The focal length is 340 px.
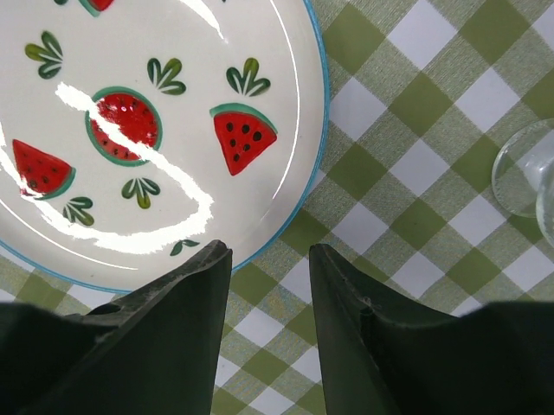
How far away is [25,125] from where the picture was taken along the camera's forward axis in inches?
6.95

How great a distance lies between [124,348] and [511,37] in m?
0.208

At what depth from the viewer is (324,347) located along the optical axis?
0.362 feet

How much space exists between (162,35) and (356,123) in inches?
4.18

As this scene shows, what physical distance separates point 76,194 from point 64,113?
0.044 meters

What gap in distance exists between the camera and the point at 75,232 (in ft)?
0.643

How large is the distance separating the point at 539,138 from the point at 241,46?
16.2 cm

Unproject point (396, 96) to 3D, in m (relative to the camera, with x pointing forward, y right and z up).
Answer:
(0.176, 0.063, 0.056)

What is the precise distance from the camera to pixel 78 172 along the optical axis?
0.185 meters

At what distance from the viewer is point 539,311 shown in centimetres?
3.3

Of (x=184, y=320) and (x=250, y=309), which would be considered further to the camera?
(x=250, y=309)

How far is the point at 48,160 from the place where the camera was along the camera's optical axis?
0.183 meters

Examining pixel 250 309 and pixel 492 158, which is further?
pixel 250 309

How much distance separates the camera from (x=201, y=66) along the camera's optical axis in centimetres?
16.6

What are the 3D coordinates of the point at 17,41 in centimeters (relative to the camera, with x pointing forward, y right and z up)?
(16.3, -12.4, 7.9)

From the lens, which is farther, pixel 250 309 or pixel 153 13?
pixel 250 309

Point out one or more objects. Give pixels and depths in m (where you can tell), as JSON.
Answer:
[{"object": "plate", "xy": [191, 52], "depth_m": 0.164}, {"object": "clear glass", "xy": [526, 173]}]

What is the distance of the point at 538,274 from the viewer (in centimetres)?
20.9
